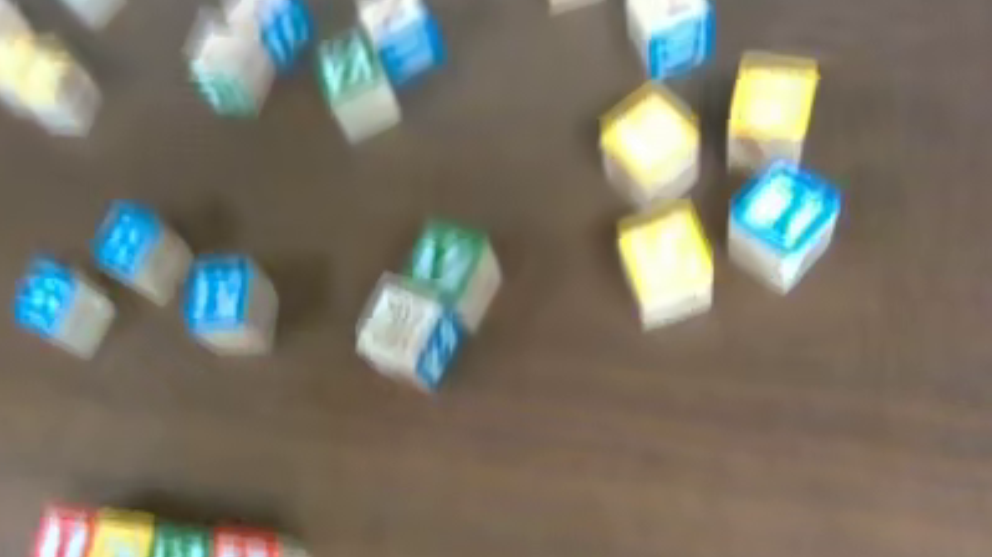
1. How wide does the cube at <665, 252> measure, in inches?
1.3 in
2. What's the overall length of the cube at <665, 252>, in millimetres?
48 mm
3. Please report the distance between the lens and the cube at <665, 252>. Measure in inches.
12.7 in
